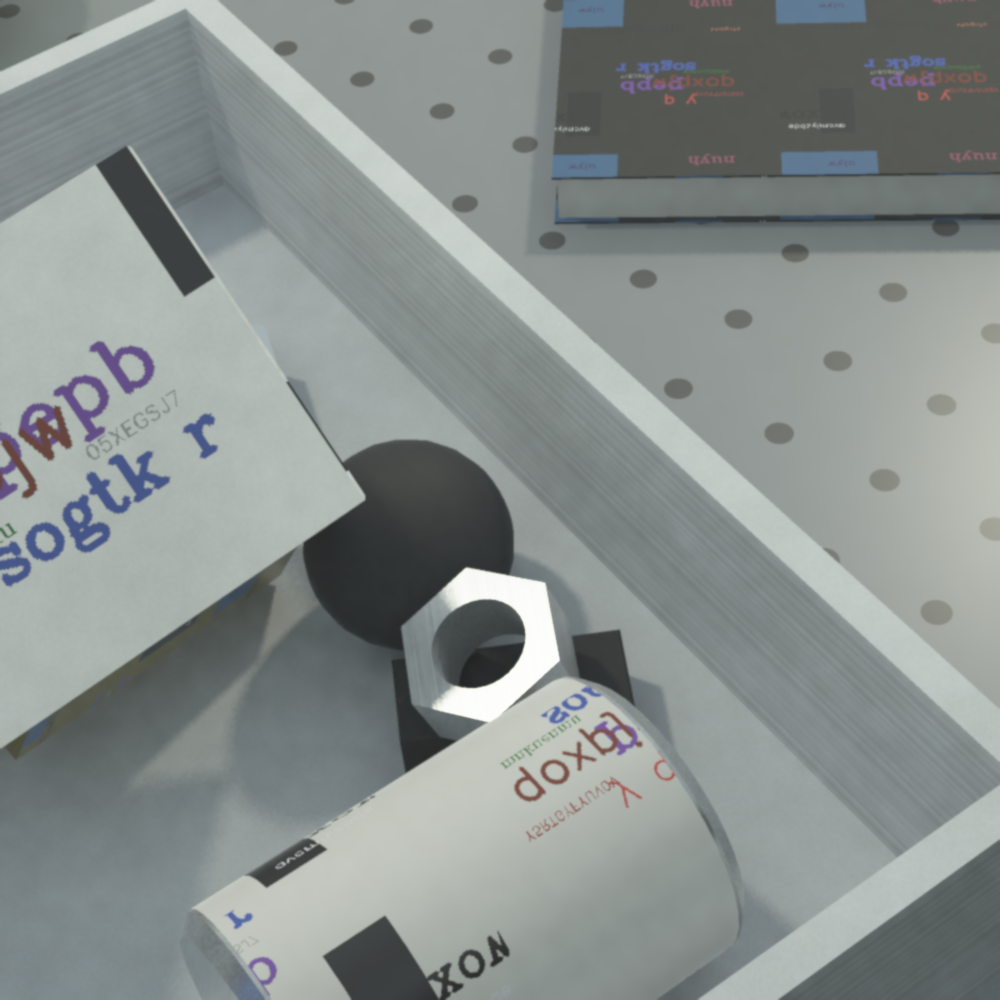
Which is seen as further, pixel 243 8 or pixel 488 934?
pixel 243 8

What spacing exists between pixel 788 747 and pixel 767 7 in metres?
0.295

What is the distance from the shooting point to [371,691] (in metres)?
0.580

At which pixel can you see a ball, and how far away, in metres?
[407, 537], 0.548 metres

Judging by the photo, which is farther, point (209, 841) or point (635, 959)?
point (209, 841)

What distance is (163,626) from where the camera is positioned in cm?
49.0

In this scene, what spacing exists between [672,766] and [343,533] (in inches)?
4.83

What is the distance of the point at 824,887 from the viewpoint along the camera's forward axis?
0.532 m

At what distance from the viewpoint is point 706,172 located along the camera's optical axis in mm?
684

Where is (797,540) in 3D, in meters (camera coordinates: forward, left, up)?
(0.512, -0.071, -0.010)

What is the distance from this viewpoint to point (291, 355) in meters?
0.666

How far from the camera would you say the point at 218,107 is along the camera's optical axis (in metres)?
0.687

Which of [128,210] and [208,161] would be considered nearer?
[128,210]

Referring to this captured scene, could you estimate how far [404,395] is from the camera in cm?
65.2

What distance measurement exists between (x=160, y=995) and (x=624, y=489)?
0.174 metres

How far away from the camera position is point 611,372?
21.74 inches

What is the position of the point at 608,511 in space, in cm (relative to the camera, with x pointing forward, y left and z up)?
(58.2, -2.9, -0.3)

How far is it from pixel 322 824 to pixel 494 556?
0.082 meters
